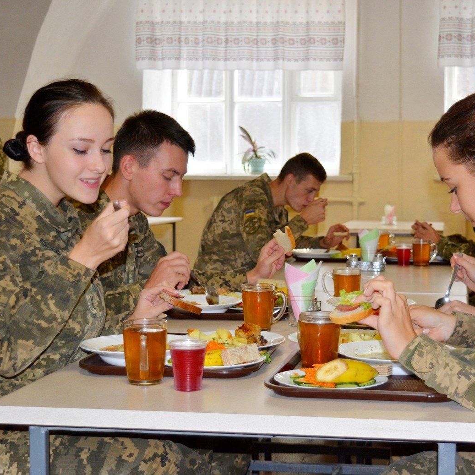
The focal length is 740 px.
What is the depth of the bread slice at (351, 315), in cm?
146.2
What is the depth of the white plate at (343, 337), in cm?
183.0
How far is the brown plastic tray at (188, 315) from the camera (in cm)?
213.1
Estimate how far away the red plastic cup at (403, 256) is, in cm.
348.2
